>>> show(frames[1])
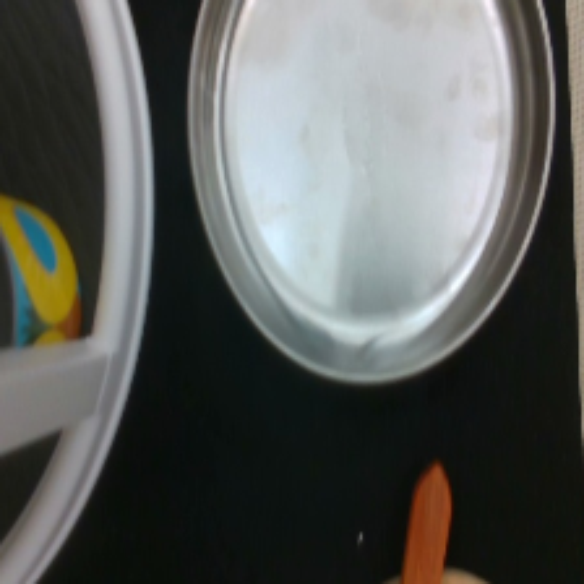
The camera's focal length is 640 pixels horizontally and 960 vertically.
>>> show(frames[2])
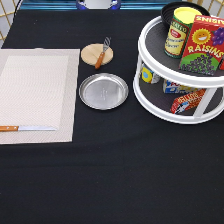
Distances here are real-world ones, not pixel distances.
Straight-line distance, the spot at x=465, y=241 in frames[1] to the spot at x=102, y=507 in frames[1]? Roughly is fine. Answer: Around 19 centimetres.
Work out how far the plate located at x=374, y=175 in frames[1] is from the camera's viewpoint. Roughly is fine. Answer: Around 30 centimetres.
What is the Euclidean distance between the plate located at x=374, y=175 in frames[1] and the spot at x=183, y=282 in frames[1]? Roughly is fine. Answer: Around 10 centimetres.
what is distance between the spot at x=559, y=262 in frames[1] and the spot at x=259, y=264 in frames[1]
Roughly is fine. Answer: Around 14 centimetres.
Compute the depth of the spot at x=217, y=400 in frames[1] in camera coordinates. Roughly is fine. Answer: Around 31 centimetres.
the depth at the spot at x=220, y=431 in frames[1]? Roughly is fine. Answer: Around 31 centimetres.
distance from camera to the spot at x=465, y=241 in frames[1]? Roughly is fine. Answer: Around 30 centimetres.
